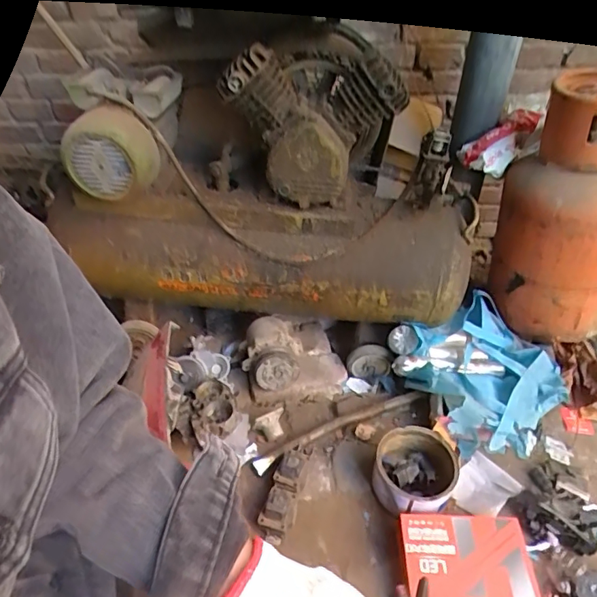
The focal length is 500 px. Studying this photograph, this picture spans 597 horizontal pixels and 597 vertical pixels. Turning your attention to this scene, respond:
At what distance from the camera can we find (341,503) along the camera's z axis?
3.180 feet

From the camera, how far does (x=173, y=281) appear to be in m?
1.05

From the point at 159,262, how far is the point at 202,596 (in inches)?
30.54

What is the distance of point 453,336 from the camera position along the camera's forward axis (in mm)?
1156

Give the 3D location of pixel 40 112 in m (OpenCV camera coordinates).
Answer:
(-0.667, -0.480, 1.284)

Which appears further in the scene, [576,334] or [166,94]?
[576,334]

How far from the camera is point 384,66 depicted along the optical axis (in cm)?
78.5

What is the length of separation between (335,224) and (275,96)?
26.7cm

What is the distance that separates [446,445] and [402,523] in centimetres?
17.8

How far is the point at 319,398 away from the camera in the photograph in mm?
1148

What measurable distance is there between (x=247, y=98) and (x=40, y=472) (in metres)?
0.74

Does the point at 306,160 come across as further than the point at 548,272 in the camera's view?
No

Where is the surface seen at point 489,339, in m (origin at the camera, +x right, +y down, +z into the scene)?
(0.456, 0.098, 1.187)

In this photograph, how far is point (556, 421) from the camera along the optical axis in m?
1.12

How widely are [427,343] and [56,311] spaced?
0.92 m

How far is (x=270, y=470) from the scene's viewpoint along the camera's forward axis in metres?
0.96

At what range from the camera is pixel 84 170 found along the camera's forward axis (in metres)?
0.88

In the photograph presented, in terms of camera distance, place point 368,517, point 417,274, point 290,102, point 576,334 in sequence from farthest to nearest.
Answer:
1. point 576,334
2. point 417,274
3. point 368,517
4. point 290,102

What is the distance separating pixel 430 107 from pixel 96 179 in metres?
0.76

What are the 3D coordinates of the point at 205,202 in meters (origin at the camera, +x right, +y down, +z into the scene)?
(-0.181, -0.187, 0.971)

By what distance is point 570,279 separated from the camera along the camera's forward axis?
3.735 feet

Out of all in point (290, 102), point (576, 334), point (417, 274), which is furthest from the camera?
point (576, 334)

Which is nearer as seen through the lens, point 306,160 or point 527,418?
point 306,160
